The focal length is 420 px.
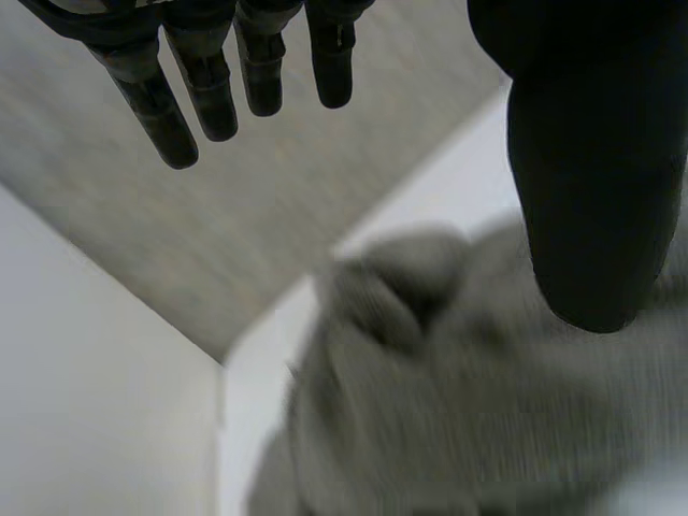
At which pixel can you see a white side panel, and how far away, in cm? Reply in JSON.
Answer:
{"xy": [86, 398], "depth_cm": 38.7}

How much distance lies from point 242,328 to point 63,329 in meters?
0.217

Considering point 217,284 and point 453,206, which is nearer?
point 453,206

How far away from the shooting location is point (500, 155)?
450 mm

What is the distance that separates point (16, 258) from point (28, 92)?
0.592 feet

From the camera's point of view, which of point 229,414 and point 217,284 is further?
point 217,284

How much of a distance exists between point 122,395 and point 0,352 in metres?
0.109

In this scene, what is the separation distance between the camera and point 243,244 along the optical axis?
0.554 m

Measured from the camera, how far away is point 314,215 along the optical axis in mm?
569

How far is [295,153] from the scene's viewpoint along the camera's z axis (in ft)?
1.776

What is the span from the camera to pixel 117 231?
509 millimetres

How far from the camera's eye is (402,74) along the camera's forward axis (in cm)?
55.2

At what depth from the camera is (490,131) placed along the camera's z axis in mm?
522

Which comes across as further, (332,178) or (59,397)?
(332,178)

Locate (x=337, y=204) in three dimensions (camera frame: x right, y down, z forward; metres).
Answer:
(-0.011, -0.077, 0.574)

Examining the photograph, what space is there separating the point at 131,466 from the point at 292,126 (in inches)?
16.04

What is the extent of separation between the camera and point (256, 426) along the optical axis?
0.418 m

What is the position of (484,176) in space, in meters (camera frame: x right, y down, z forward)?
(0.145, -0.088, 0.438)
